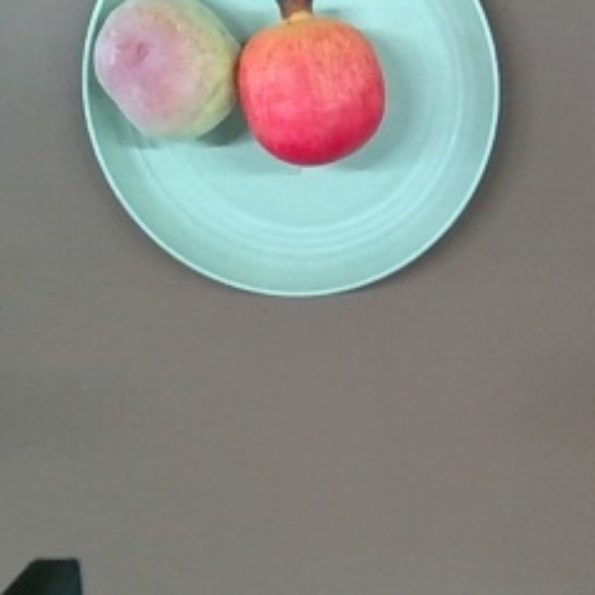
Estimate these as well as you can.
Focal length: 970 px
the green plate depth from viewpoint = 55.2 centimetres
the pomegranate depth from viewpoint = 47.5 centimetres
the pomegranate grip opening = 7.9 centimetres
